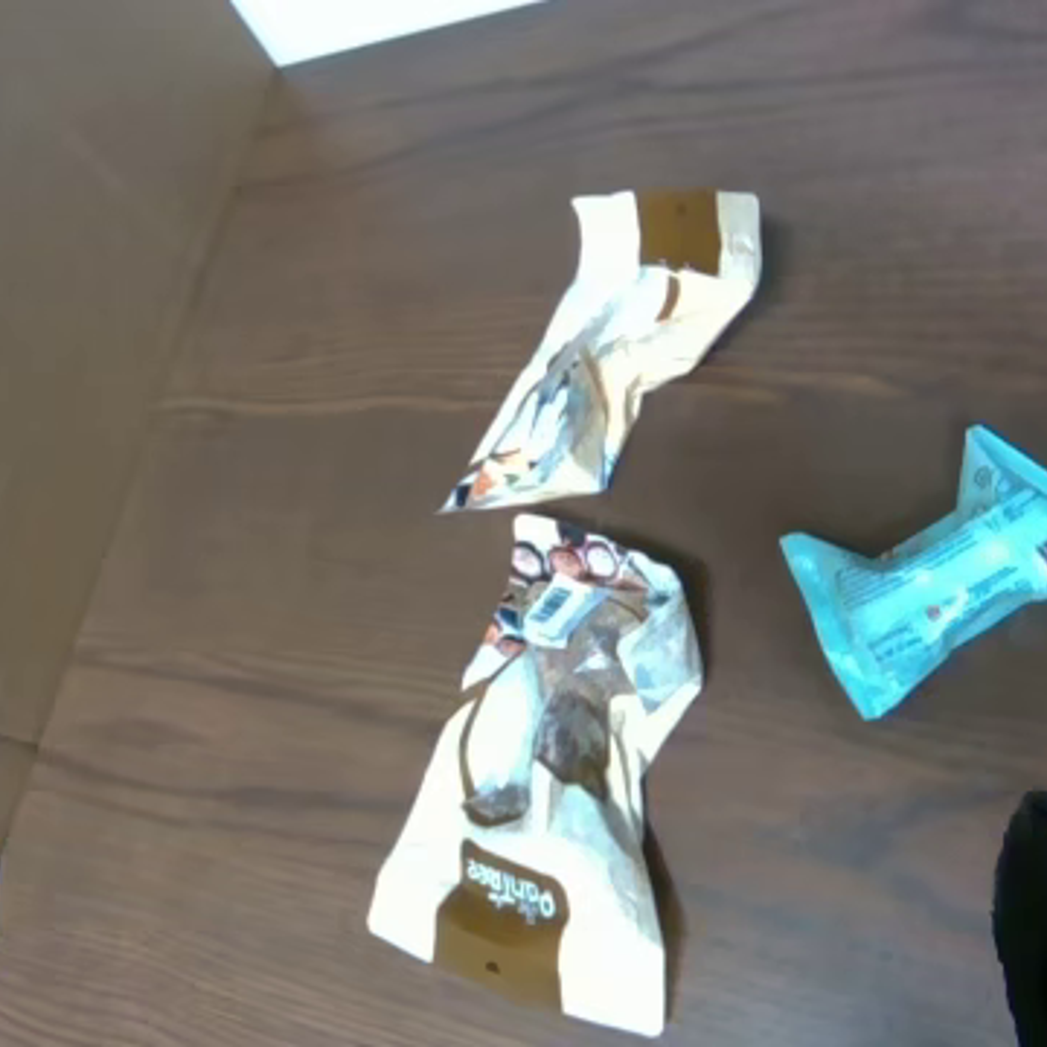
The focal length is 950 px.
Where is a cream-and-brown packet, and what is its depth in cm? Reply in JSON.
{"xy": [670, 260], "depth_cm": 49.5}
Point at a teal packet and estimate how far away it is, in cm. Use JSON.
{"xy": [1013, 554], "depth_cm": 37.7}
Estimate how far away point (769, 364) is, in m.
0.501
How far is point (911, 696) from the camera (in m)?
0.407
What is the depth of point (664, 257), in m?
0.499
